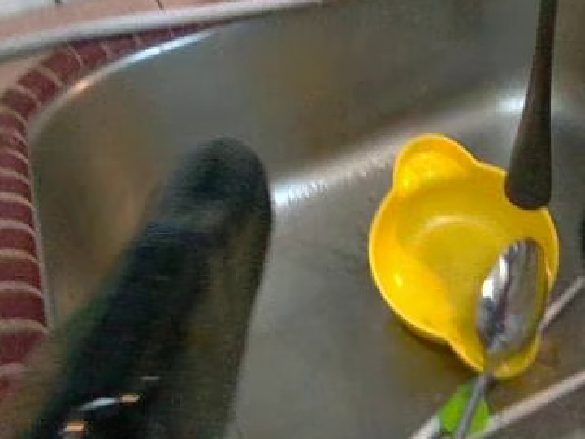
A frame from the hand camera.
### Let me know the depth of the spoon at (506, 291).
34.1 cm

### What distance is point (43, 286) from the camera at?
25.5 cm

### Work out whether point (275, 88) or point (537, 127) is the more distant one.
point (275, 88)

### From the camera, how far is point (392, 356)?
37.7 cm

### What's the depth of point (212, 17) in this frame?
38.9 cm

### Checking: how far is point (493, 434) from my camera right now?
32.9 cm

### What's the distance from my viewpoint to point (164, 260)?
7.4 cm

